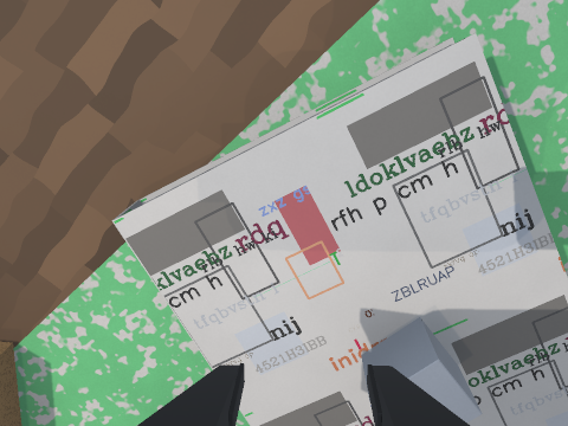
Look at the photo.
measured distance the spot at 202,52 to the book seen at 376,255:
9.7 cm
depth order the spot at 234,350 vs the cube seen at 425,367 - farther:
the spot at 234,350
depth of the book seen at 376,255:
16.7 cm
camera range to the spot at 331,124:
15.4 cm
